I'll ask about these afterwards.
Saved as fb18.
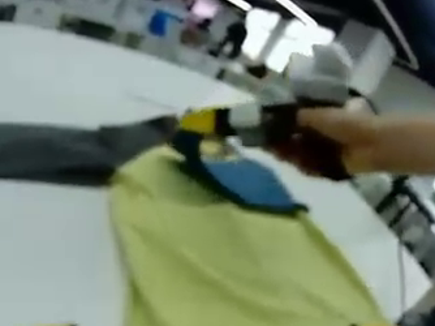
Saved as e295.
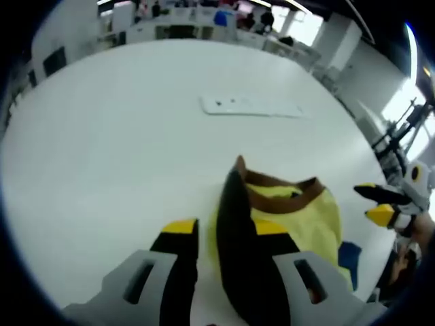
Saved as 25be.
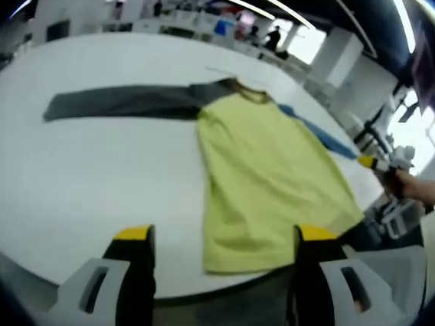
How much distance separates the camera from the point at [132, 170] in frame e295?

6.2 inches

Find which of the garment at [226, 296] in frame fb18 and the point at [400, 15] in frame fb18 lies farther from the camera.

the point at [400, 15] in frame fb18

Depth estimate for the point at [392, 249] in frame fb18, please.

23.2 inches

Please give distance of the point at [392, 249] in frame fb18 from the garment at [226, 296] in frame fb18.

23.1 inches

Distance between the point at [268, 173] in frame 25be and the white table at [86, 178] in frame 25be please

9.7 inches

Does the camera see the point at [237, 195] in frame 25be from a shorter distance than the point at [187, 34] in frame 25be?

yes

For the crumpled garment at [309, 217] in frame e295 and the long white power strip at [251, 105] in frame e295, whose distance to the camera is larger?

the long white power strip

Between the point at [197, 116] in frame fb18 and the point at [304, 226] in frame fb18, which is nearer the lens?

the point at [197, 116] in frame fb18

